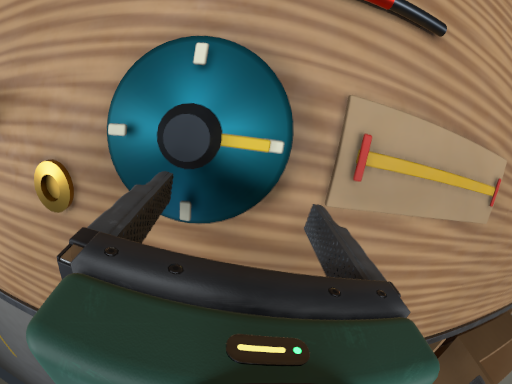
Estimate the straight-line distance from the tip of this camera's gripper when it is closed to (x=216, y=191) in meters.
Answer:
0.032

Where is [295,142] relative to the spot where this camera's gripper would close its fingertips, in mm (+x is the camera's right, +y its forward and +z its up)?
(50, 47, 57)

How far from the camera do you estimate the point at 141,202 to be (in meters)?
0.118

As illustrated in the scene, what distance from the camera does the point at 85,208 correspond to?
24.3 cm

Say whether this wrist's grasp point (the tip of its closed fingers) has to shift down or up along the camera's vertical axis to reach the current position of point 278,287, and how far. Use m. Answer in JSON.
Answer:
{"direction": "down", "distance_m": 0.020}

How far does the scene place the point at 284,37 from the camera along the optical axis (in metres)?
0.195

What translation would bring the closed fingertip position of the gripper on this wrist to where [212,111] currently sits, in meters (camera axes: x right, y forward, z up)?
(-0.023, -0.008, 0.071)

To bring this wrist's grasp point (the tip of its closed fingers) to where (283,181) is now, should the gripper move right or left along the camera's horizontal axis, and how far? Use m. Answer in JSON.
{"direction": "right", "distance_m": 0.039}

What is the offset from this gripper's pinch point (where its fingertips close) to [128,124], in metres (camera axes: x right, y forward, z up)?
(-0.098, -0.005, 0.066)

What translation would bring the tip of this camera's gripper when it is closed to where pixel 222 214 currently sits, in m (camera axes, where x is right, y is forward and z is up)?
(-0.019, 0.031, -0.012)

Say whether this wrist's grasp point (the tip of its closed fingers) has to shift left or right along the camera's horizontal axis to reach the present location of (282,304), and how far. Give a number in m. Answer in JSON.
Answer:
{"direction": "right", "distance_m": 0.019}

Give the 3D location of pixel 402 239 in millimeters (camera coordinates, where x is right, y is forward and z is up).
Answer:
(202, 284, -65)

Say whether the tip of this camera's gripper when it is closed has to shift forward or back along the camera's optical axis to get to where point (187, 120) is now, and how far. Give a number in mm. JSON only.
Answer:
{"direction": "back", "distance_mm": 22}

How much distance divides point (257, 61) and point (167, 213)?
155 millimetres

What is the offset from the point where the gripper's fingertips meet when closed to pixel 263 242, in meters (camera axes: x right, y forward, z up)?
(0.020, 0.084, -0.049)

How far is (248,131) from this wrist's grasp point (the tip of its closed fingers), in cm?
5.7

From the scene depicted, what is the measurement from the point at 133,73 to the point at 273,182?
15.6 centimetres

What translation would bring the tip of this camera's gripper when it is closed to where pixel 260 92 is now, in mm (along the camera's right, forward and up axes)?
(15, -5, 87)

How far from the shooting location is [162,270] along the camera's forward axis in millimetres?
62

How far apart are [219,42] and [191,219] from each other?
15.7 cm
